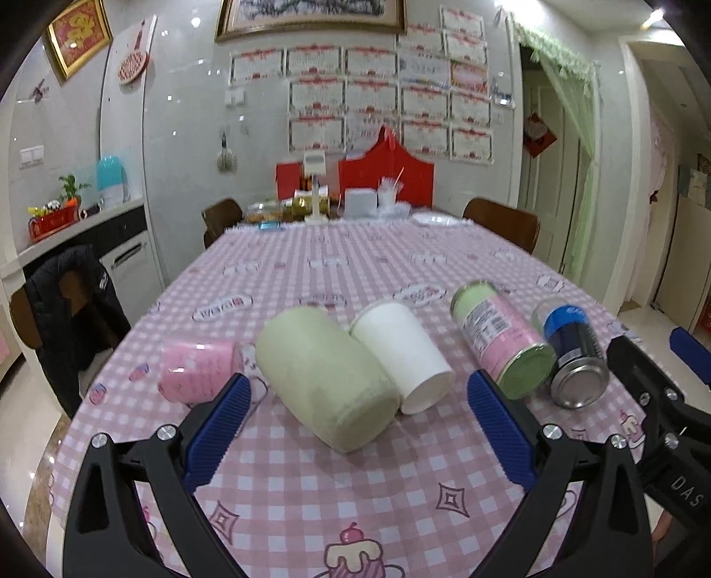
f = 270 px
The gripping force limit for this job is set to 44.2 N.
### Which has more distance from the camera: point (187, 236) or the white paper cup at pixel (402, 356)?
Point (187, 236), I'd say.

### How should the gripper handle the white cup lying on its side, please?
Grip it gently to avoid crushing it.

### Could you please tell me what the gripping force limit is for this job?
The gripping force limit for this job is 44.2 N.

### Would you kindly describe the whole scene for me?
A black gripper with blue pads reaches over a table covered with a pink and white checked cloth. Several cups and cans lie on their sides on the cloth, in pink, pale green, white and darker colours. Behind the table are chairs, a counter and a grey wall covered with rows of certificates.

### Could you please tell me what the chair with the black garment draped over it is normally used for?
It is normally used for sitting on.

